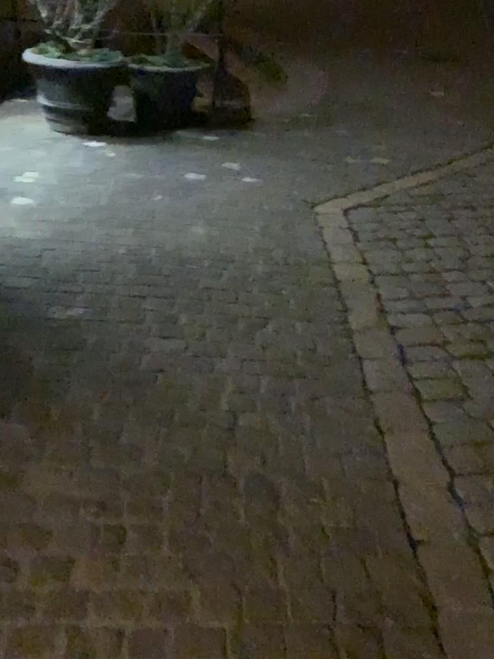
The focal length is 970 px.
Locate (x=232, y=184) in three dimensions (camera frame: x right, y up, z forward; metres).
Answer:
(-0.07, 0.72, 4.81)

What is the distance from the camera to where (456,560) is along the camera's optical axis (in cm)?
214

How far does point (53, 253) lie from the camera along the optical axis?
12.2 feet

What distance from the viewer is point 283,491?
2.36 metres

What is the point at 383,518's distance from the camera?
2.28 metres

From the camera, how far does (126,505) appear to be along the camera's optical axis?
2.27m

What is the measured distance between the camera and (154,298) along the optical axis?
11.1 ft

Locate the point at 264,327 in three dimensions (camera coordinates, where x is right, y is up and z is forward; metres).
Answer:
(0.06, 0.01, 3.23)

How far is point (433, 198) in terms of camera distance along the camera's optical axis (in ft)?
15.5

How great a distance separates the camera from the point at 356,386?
9.46 ft

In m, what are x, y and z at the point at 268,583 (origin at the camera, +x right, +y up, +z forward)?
(0.05, -0.53, 2.05)

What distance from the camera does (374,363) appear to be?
3.04m
